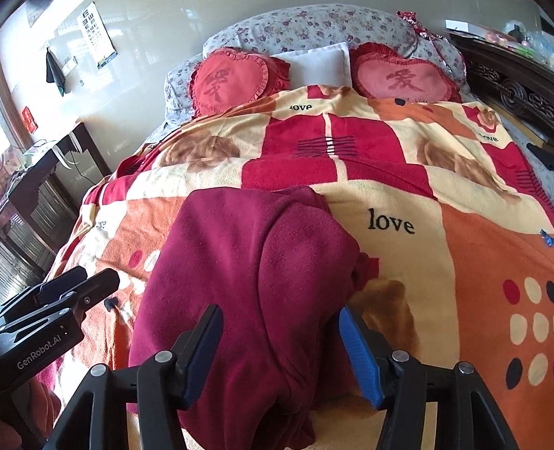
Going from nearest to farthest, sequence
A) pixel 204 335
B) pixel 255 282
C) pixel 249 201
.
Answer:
pixel 204 335, pixel 255 282, pixel 249 201

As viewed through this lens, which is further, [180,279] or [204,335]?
[180,279]

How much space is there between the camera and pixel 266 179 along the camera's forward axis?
1.051 feet

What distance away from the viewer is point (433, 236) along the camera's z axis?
236mm

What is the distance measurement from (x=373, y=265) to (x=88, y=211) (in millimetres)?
610

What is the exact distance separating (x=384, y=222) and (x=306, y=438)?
225 millimetres

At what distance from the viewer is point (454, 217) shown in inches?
9.68

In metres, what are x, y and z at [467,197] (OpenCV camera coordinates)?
(0.262, -0.046, 0.250)

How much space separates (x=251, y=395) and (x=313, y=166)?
266mm

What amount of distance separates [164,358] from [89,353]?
0.313m

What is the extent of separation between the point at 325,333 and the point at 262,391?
63 millimetres

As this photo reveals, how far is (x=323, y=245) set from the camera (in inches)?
6.95

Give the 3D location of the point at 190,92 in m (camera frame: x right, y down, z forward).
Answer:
(-0.367, -0.580, 0.858)

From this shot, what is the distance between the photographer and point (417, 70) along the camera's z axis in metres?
0.612

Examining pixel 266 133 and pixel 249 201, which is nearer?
pixel 249 201

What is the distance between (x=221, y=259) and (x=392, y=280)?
0.166 m

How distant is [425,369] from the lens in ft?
0.202

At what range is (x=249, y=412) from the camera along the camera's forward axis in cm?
10.7

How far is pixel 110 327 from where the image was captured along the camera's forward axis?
0.249 metres

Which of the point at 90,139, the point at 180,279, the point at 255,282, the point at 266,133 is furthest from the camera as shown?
the point at 90,139

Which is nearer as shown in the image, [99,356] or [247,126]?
[99,356]

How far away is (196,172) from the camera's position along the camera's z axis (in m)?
0.376

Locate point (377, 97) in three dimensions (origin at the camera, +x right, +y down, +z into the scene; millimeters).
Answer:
(348, -461, 698)
